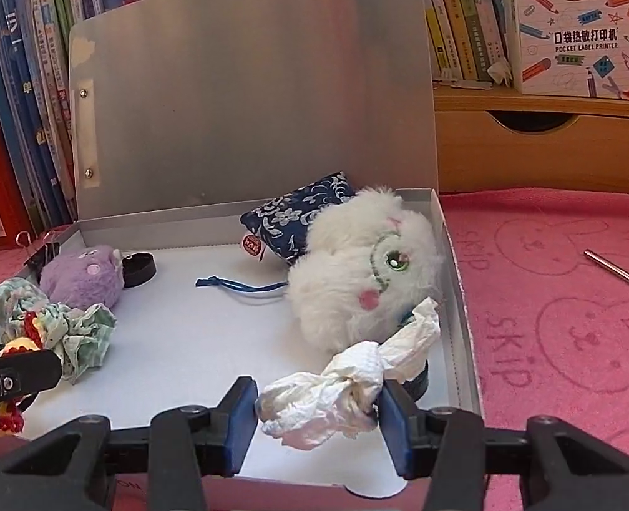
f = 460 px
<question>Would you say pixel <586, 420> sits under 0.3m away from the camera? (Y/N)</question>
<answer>Y</answer>
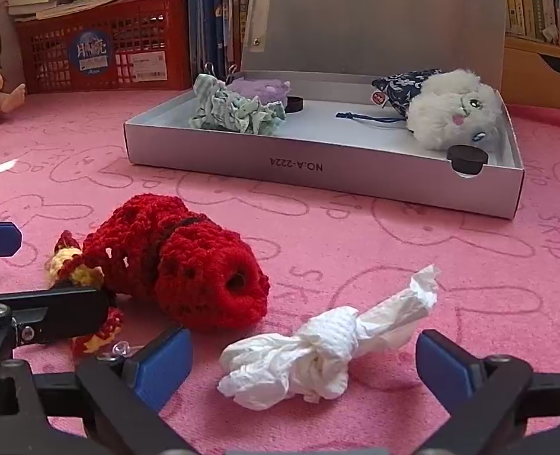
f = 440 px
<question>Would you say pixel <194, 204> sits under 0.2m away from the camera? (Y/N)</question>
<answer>N</answer>
